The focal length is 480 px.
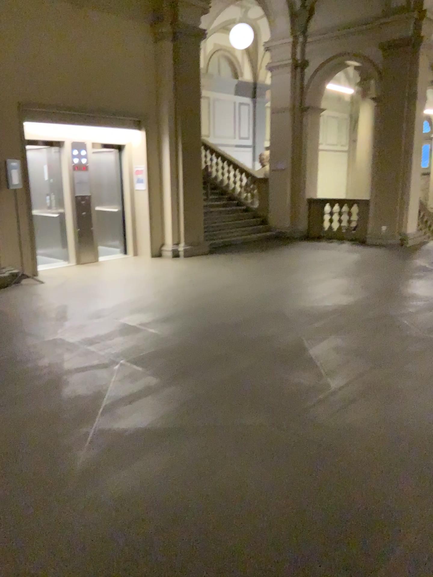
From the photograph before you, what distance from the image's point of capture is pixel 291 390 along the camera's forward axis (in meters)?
3.56

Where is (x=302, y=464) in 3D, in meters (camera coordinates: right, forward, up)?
(0.48, 2.64, -1.00)

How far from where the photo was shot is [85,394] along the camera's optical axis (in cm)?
351

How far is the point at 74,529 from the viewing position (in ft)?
7.07

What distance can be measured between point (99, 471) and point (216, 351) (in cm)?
192

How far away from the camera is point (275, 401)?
3391 mm

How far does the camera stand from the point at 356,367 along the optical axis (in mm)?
3957

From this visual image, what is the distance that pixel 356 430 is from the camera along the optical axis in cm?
298

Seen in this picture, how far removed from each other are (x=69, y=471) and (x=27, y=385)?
1.28 meters

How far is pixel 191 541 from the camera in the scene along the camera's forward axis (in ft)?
6.84

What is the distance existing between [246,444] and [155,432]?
0.57m

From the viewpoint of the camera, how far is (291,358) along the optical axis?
4.17 metres

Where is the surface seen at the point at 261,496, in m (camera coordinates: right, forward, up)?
(0.23, 2.38, -1.06)

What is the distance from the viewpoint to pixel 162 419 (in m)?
3.16

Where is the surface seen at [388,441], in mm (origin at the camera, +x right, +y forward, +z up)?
(1019, 2848, -945)

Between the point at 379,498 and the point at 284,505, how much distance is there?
47 centimetres
